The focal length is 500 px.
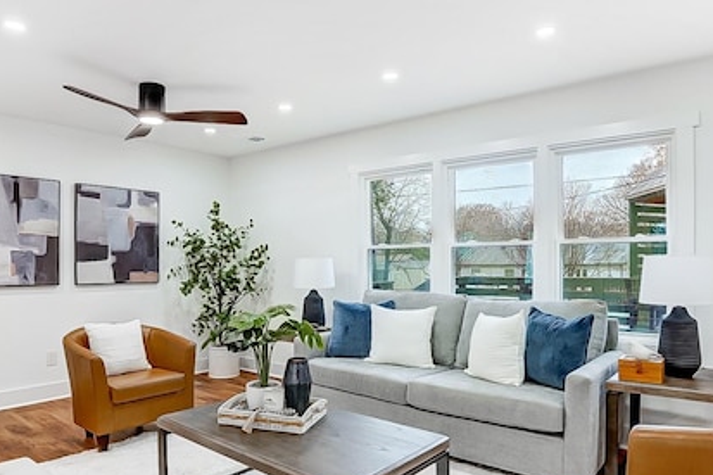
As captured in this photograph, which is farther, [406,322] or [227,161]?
[227,161]

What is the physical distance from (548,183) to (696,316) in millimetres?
1349

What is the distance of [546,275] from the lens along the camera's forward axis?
391 centimetres

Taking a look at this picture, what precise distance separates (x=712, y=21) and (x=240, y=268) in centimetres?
480

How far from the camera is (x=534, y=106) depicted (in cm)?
399

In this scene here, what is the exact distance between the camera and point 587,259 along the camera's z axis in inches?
150

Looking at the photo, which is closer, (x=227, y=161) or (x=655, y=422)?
(x=655, y=422)

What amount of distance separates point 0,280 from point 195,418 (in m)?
2.91

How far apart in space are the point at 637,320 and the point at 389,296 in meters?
1.89

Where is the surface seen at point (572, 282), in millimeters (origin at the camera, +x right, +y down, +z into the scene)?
(1651, 350, 3865)

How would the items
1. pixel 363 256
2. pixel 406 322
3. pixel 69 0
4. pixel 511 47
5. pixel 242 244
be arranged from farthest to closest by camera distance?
pixel 242 244, pixel 363 256, pixel 406 322, pixel 511 47, pixel 69 0

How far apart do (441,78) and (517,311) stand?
5.77 ft

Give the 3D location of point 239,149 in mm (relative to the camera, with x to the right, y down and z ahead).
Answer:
(-1360, -1008, 5854)

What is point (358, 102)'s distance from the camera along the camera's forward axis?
423cm

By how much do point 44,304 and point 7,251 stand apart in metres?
0.58

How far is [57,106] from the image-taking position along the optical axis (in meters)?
4.22

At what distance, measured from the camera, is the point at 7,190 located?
14.5 ft

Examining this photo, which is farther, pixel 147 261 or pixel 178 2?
pixel 147 261

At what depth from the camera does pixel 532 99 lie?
4.00 meters

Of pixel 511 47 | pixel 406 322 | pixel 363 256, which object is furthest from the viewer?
pixel 363 256

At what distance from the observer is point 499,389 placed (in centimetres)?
303

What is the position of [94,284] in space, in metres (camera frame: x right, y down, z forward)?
(-2.62, 0.47, 4.97)

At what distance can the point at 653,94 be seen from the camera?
3.47 metres
